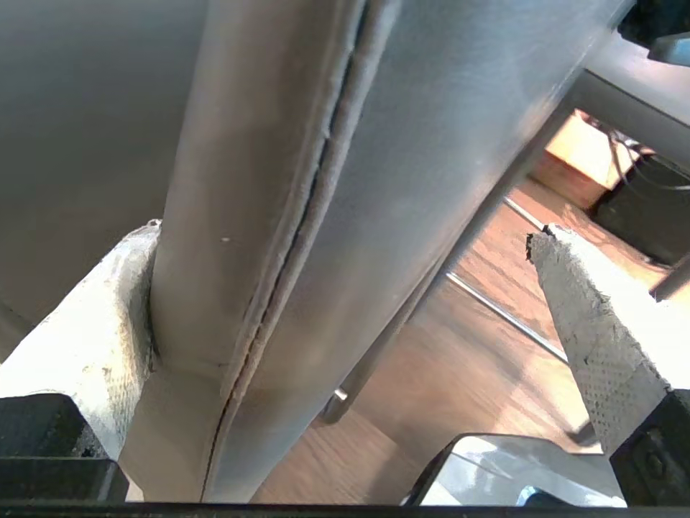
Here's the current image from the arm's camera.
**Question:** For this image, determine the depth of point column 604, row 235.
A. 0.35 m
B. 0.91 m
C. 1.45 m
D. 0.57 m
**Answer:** C

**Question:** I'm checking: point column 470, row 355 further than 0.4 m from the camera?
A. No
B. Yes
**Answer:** B

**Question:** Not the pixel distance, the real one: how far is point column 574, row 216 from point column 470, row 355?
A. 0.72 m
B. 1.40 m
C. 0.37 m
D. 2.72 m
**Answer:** A

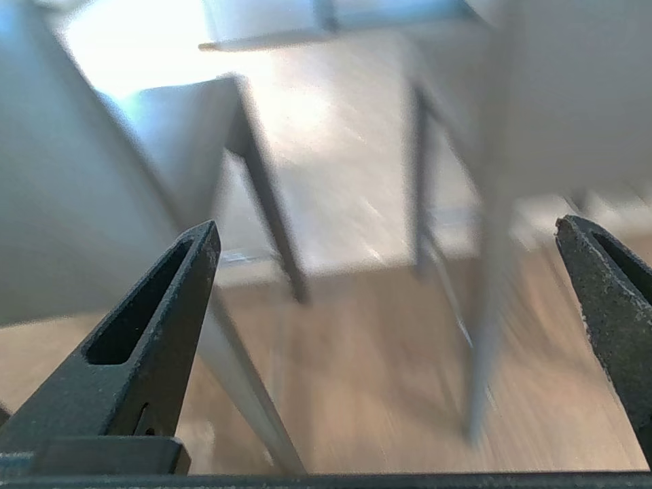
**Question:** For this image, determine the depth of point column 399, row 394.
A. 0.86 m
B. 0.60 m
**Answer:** A

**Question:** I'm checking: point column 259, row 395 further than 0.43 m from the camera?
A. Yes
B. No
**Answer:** A

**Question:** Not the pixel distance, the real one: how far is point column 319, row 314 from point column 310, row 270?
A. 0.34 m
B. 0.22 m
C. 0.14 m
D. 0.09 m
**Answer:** C

